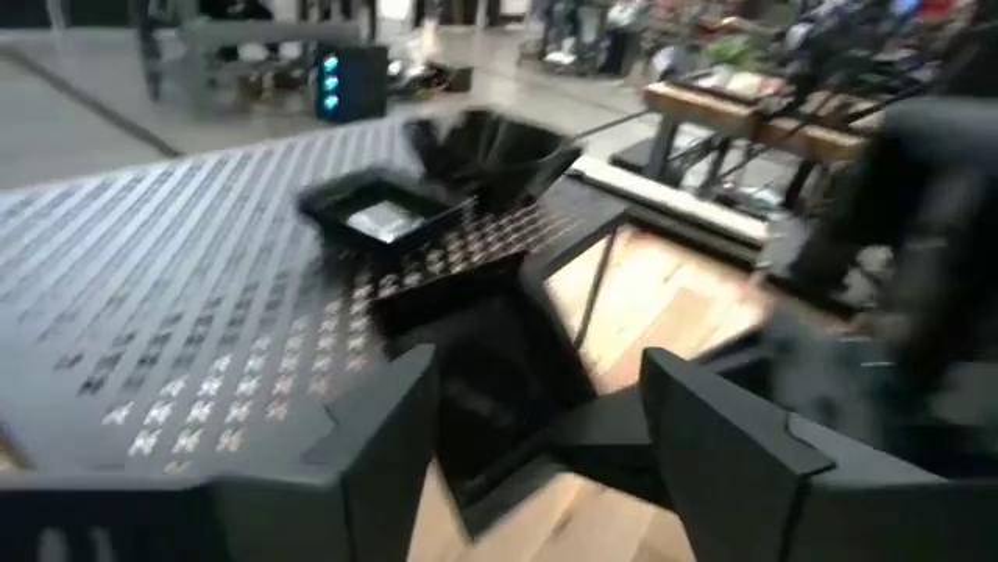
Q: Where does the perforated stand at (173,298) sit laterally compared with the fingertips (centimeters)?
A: left: 14.0 cm
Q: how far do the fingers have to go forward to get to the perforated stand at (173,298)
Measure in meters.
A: 0.087 m
